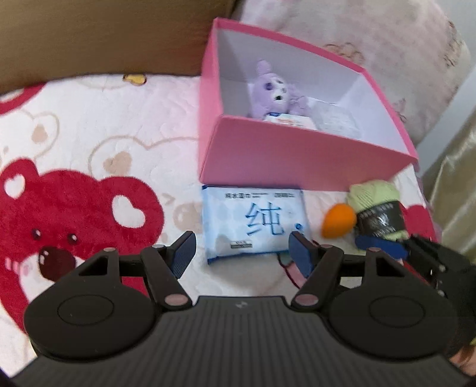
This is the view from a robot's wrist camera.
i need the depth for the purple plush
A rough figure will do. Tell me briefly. The distance from the camera to the purple plush is 30 centimeters.
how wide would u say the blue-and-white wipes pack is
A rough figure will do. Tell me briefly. From the image, the width of the blue-and-white wipes pack is estimated at 7 centimeters.
